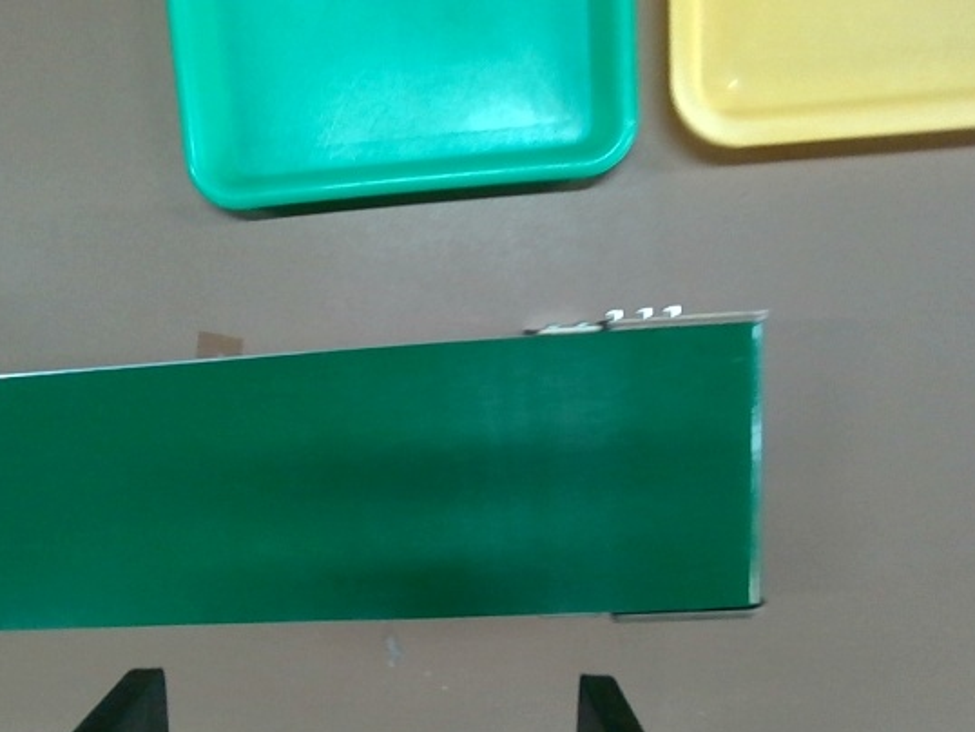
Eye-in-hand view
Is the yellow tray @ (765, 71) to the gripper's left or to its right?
Right
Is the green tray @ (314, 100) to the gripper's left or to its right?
Left
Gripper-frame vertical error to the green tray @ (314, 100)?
22.7 centimetres up
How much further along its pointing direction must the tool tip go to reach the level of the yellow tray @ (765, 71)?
24.8 centimetres
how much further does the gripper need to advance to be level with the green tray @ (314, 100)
27.2 centimetres
